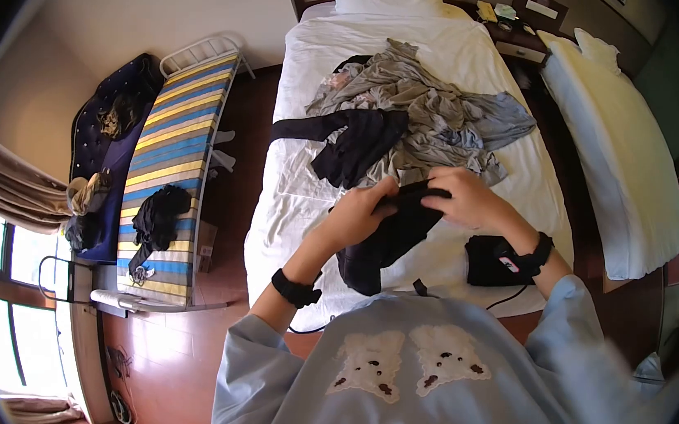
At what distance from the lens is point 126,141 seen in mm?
1367

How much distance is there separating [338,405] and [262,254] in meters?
0.674

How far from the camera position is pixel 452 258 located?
0.737m

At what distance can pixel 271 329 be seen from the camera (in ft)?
0.940

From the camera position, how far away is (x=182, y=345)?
1353 mm

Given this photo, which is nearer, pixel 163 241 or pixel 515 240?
pixel 515 240

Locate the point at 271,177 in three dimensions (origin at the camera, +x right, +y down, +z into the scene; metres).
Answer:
(-0.255, -0.131, 0.928)

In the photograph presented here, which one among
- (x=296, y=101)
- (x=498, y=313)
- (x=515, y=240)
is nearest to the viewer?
(x=515, y=240)

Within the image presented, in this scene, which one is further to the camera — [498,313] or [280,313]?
[498,313]

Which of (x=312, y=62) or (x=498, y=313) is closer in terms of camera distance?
(x=498, y=313)

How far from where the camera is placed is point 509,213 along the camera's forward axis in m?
0.274

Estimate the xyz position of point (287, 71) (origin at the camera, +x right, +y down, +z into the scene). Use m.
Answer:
(-0.267, -0.719, 1.130)

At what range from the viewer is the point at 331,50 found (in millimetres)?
1091

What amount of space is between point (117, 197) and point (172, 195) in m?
0.640

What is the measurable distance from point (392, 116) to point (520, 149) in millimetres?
561

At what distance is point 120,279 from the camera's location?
1144 millimetres

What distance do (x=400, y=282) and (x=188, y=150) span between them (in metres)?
1.327

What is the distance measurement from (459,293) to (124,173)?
2113 millimetres

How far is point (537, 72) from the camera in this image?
1.320m

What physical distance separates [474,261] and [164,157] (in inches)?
67.44

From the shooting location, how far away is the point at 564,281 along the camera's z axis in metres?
0.218

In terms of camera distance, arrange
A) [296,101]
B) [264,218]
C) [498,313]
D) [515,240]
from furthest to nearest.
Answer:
[296,101]
[264,218]
[498,313]
[515,240]

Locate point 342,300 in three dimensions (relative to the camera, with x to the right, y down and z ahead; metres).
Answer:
(0.008, 0.265, 0.722)
